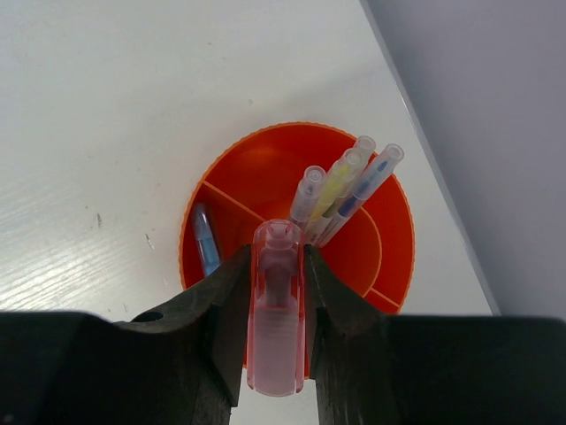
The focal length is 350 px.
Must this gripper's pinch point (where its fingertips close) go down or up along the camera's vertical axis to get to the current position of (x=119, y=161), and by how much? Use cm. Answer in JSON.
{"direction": "up", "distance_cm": 5.5}

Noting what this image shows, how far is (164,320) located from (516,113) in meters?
0.34

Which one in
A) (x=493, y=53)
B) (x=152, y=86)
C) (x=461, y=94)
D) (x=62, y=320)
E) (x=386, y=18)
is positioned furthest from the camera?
(x=386, y=18)

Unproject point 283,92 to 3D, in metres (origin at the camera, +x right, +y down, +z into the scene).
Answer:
(-0.006, -0.101, 0.300)

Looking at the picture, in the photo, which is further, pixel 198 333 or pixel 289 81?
pixel 289 81

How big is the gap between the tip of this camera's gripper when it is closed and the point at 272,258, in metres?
0.01

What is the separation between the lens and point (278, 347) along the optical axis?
0.460ft

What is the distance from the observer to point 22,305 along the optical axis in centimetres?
23.0

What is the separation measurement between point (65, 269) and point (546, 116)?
0.39 metres

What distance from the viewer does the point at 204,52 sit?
277 mm

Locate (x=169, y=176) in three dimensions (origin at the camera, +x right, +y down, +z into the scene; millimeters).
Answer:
(-93, -25, 265)

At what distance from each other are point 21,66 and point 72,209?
0.10 metres

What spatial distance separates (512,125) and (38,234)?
1.270 ft

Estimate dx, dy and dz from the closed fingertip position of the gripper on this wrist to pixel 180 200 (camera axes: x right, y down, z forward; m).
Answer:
(-0.079, -0.026, 0.119)

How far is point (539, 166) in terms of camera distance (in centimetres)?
30.4

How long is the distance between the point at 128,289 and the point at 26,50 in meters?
0.18

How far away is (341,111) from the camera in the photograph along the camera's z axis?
0.32 meters

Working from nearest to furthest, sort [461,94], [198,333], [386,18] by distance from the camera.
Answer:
[198,333] < [461,94] < [386,18]

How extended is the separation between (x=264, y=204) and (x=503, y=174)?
0.778ft

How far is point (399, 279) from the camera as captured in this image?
0.757 ft

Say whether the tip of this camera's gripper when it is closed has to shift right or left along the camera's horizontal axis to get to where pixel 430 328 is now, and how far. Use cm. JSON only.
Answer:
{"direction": "right", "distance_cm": 1.9}

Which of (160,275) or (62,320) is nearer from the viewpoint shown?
(62,320)

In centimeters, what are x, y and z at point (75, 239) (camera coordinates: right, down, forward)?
(-15.1, 2.1, 24.2)

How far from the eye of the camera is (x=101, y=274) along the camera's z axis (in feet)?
0.81

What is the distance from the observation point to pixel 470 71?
0.31m

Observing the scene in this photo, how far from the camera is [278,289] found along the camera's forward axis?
139mm

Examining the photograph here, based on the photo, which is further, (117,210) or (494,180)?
(494,180)
